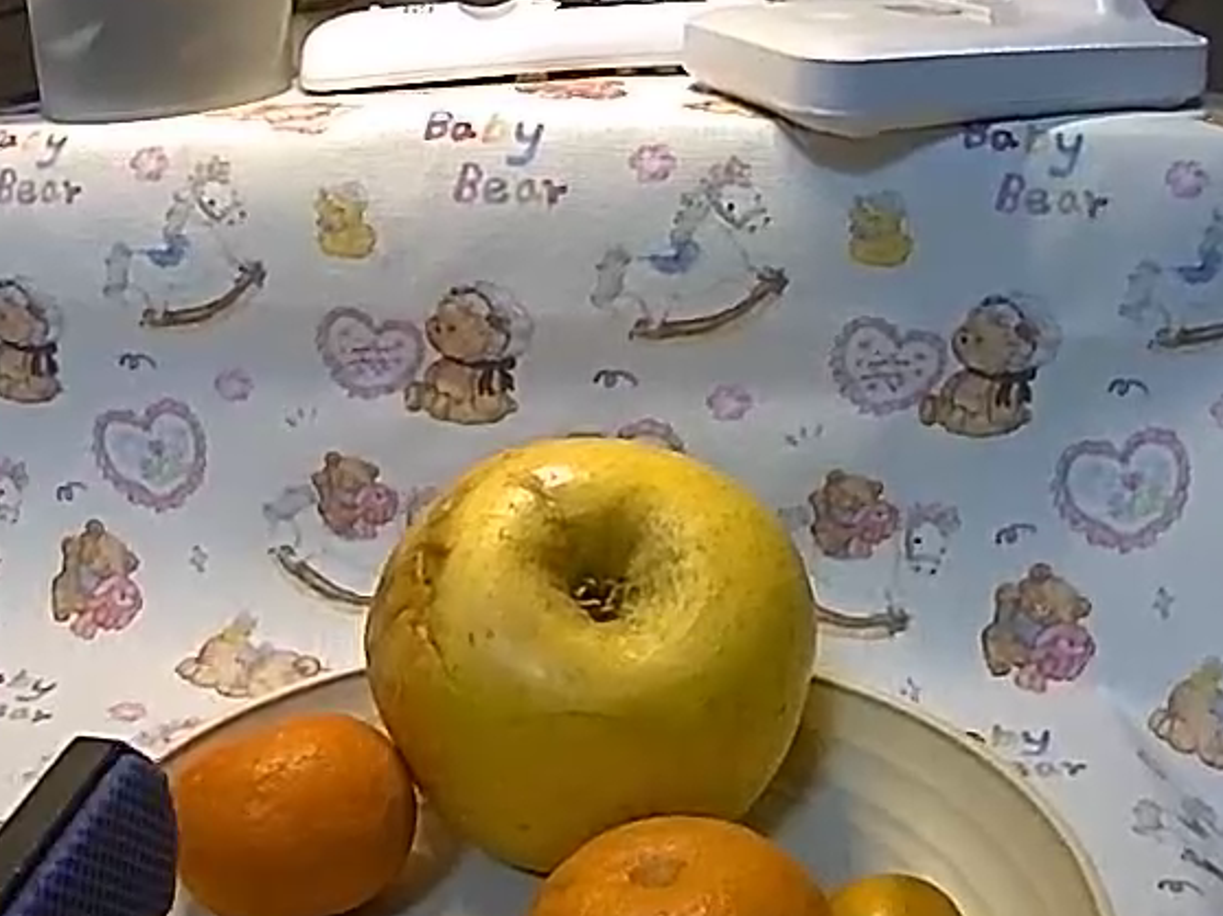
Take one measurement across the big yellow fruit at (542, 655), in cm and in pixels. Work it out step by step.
Physical size ~ 8.5 cm
Edges: (377, 702), (808, 582)
Size in pixels = sqrt((808 - 377)**2 + (702 - 582)**2) = 447 px
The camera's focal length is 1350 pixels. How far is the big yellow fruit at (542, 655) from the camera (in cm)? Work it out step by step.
Depth = focal length * physical size / size in pixels = 1350 * 8.5 / 447 = 25.7 cm
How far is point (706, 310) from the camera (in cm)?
33.4
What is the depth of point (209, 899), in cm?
22.7
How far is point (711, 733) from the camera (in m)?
0.237
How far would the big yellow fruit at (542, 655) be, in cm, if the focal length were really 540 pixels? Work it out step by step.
Depth = focal length * physical size / size in pixels = 540 * 8.5 / 447 = 10.3 cm
